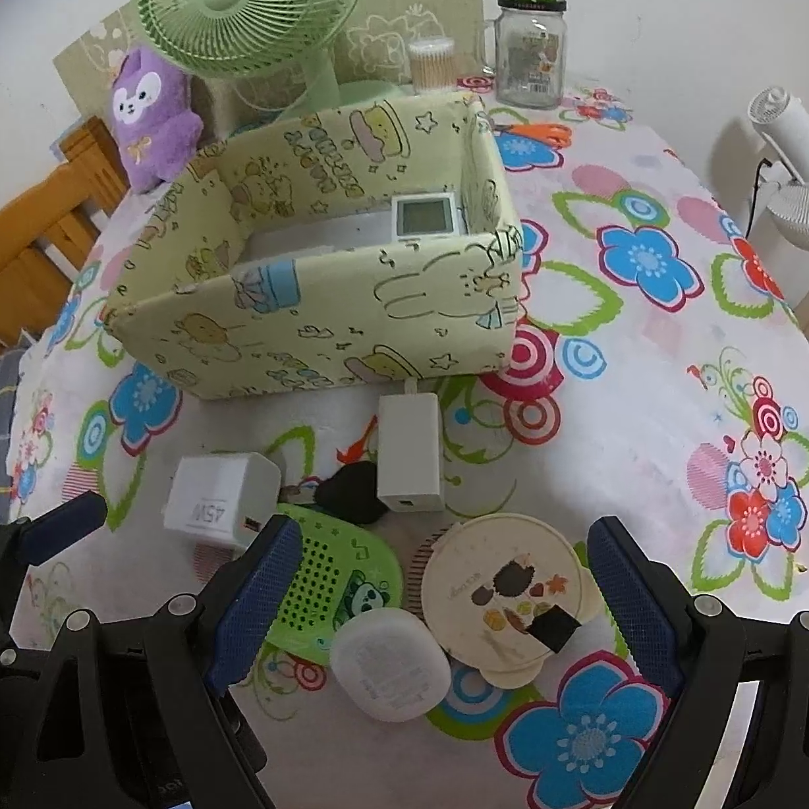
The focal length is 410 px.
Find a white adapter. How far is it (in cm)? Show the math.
Pixel: (410, 452)
Opposite edges: (376, 447), (440, 445)
Size in pixels = √((440 - 376)² + (447 - 445)²) = 64 px
Actual size ≈ 2.7 cm
Depth = focal length · actual size / size in pixels = 410 · 2.7 / 64 = 17.3 cm
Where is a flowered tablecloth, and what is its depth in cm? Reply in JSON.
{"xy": [644, 421], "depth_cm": 20.2}
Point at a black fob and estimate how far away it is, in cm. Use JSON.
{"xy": [352, 491], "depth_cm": 19.8}
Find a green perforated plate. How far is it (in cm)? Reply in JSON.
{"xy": [329, 573], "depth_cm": 17.7}
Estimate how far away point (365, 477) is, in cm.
20.0
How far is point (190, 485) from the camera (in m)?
0.177
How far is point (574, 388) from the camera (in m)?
0.214
